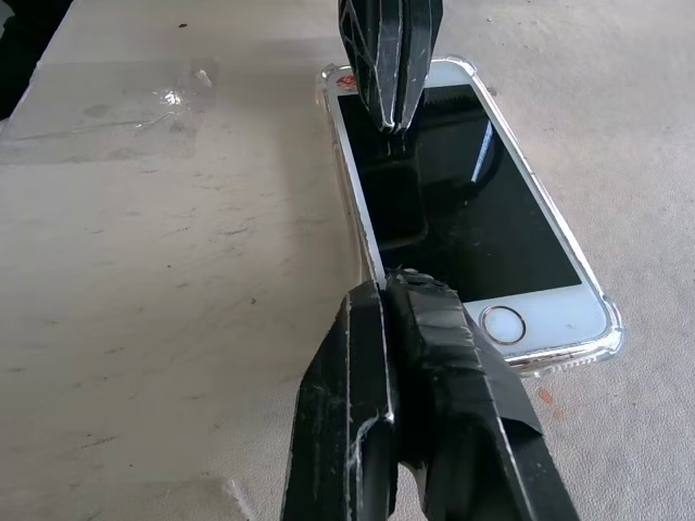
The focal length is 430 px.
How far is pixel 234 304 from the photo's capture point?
4.57 inches

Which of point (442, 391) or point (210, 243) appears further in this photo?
point (210, 243)

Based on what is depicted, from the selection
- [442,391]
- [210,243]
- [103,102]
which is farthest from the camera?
[103,102]

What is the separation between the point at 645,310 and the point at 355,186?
8.6 centimetres

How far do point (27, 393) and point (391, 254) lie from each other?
0.10 meters

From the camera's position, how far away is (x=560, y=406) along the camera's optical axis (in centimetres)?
10.1

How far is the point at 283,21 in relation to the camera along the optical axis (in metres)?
0.19

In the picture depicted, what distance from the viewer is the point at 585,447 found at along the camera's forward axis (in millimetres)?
96

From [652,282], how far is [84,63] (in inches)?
8.56

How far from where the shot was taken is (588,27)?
18.7 cm

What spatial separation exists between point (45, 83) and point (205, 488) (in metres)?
0.17

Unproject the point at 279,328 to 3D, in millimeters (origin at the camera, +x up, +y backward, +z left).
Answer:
(-18, -112, 16)

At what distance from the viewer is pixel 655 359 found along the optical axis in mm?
106

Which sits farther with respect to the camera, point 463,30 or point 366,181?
point 463,30

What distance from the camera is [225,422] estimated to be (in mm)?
100

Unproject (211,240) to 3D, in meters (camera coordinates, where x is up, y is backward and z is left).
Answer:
(0.006, -0.127, 0.038)

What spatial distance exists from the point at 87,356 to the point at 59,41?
5.94 inches

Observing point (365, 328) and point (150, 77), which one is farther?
point (150, 77)

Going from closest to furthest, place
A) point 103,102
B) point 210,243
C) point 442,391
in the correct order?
point 442,391 < point 210,243 < point 103,102

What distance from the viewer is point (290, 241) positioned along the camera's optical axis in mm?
126

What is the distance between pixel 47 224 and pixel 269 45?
0.360 feet

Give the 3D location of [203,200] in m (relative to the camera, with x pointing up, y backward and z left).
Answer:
(0.019, -0.135, 0.043)

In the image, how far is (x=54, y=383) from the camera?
4.13 inches
